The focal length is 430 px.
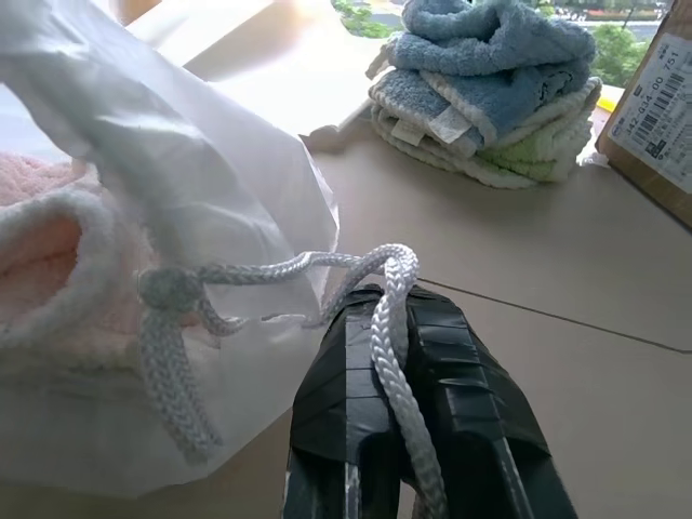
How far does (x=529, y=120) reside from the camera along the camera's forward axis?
0.263 metres

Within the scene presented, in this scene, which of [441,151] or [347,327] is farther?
[441,151]

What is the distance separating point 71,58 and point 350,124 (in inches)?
10.29

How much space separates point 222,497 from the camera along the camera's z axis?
0.410ft

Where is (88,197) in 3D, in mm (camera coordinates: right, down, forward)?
(-55, -14, 92)

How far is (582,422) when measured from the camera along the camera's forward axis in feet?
0.522

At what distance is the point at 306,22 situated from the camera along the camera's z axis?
0.408m

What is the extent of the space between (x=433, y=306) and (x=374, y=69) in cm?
28.1

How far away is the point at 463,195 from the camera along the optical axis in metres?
0.274

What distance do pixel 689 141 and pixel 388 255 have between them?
11.02 inches

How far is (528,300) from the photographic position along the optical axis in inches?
8.13

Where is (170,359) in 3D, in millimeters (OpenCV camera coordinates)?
(-30, 17, 75)

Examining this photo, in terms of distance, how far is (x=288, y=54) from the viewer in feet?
1.272

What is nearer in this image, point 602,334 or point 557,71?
point 602,334

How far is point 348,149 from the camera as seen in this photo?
11.95 inches

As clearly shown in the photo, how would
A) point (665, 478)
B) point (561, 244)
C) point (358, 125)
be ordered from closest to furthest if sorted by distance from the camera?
1. point (665, 478)
2. point (561, 244)
3. point (358, 125)

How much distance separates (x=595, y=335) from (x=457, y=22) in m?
0.208

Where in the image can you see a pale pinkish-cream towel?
[49,271]
